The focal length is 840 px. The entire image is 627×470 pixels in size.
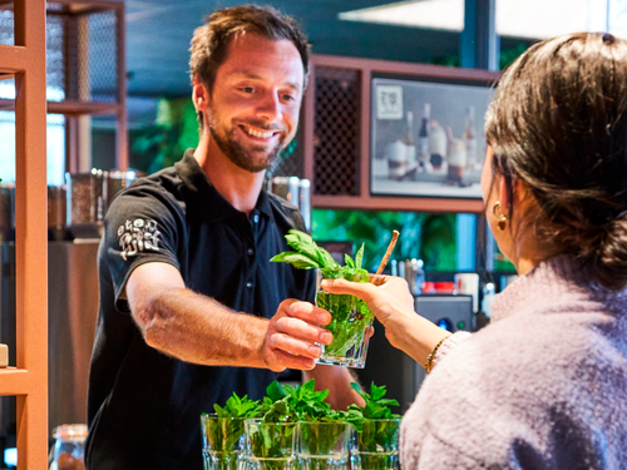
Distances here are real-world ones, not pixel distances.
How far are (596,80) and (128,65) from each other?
1026 centimetres

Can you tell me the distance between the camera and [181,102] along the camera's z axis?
1207cm

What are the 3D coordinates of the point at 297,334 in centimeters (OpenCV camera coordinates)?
(-3, 17, 143)

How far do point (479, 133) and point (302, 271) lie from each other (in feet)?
7.04

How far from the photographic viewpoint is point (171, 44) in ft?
31.4

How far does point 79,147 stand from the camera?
26.6 ft

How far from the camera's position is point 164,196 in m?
2.05

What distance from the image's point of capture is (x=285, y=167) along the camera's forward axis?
3.77 metres

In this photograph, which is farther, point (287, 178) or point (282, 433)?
point (287, 178)

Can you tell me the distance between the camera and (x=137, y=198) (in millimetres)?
1999

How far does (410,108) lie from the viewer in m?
3.99

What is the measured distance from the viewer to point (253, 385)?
209 cm

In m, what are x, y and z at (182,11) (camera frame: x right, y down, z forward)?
(-1.27, -2.16, 8.13)

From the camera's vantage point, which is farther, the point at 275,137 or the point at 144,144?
the point at 144,144

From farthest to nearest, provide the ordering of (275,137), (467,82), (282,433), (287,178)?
(467,82) → (287,178) → (275,137) → (282,433)

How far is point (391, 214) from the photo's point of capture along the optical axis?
367 inches

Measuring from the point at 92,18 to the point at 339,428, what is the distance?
4.14 m

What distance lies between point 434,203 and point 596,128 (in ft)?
10.3

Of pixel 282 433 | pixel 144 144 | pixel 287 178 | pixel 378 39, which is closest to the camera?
pixel 282 433

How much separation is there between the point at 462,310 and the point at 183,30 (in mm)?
6061

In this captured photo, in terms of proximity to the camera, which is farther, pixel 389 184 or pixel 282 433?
pixel 389 184

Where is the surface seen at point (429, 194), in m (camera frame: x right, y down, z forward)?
(0.55, -0.19, 4.04)

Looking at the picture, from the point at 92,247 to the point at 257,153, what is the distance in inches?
73.6
